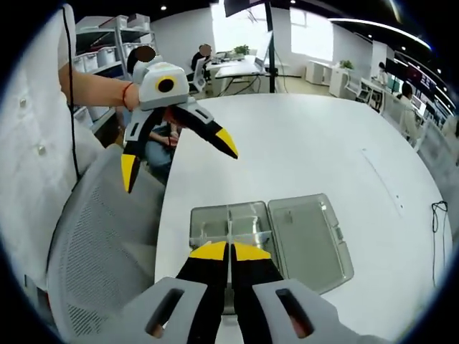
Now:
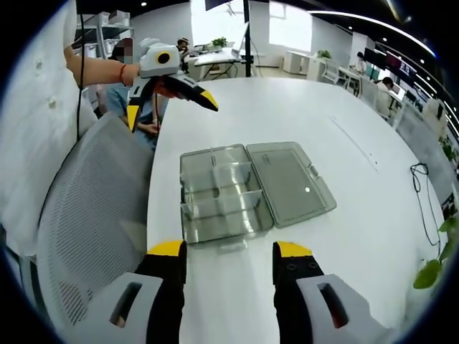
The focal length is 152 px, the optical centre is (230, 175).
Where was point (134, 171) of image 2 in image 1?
[142, 212]
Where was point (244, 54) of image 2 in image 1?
[269, 67]
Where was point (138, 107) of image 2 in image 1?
[134, 156]
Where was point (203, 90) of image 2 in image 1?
[219, 128]
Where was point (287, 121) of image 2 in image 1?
[315, 157]
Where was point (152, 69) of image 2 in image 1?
[153, 100]
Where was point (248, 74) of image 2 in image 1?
[272, 89]
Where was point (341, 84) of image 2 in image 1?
[364, 97]
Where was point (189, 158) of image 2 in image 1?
[201, 214]
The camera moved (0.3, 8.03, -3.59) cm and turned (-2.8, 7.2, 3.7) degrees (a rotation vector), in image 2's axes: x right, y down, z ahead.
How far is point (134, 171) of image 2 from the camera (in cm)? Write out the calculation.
Match in image 1: (142, 212)
Lens distortion: too large to triangulate
Depth ≈ 27.5 cm
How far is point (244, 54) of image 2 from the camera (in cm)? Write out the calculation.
Match in image 1: (269, 67)
Lens distortion: too large to triangulate
Depth ≈ 76.3 cm
